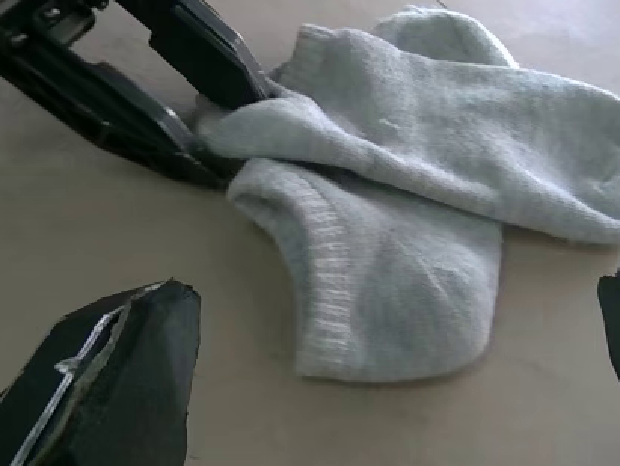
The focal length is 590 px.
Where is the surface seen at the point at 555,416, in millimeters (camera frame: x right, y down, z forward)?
(61, 46, 143)

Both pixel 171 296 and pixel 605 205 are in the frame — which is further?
pixel 605 205

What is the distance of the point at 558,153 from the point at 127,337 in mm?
176

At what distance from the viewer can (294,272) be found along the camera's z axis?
0.160 meters

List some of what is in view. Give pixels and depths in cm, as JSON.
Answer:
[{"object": "socks", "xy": [454, 193], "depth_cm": 18.1}]

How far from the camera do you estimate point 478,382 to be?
0.149m

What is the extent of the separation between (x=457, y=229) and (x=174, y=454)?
0.120 metres

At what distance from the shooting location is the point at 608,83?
0.239m

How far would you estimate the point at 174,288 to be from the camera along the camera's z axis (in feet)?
0.306

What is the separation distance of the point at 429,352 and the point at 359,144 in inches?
2.59

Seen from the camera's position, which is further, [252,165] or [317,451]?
[252,165]

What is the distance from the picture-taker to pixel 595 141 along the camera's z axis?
0.206 m

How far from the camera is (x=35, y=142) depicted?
18.9cm

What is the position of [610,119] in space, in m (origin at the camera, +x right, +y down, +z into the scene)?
(0.109, -0.041, 0.205)

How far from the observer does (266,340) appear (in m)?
0.152

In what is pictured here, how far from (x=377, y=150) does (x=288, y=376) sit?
74 millimetres

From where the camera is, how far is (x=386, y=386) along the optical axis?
0.480 feet

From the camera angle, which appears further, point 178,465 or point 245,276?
point 245,276
